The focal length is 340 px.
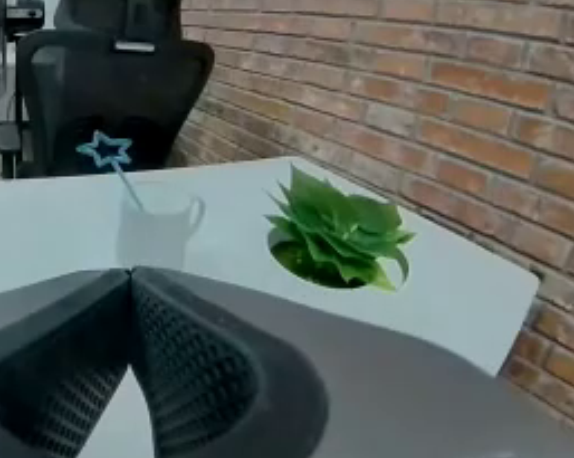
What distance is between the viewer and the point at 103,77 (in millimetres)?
650

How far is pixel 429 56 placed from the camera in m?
0.666

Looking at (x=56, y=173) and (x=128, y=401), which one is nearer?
(x=128, y=401)

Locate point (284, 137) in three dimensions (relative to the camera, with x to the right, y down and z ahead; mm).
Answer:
(2, -244, 943)

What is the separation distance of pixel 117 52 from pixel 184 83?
224 millimetres

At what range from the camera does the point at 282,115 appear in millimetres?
927

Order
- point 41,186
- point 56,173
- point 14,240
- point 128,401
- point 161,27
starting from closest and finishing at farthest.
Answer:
point 128,401 → point 14,240 → point 41,186 → point 161,27 → point 56,173

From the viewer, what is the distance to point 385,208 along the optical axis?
0.380 metres

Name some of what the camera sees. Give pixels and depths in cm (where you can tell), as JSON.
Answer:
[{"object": "brick wall", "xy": [528, 59]}, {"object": "thin blue star stick", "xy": [112, 164]}, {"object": "white cup", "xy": [155, 220], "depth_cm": 35.6}, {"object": "small green potted plant", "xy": [336, 229], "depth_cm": 33.0}]

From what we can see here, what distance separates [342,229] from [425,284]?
26.9 centimetres

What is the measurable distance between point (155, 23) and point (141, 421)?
0.738 meters

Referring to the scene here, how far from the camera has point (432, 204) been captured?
75.6 centimetres

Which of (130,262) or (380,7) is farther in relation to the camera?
(380,7)

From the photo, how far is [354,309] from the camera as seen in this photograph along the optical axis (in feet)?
1.484

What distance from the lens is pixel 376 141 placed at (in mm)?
792

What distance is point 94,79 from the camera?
2.103ft

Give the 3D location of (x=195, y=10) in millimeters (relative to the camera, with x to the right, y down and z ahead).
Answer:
(-273, -766, 1015)

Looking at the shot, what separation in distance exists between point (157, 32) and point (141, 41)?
0.058 metres
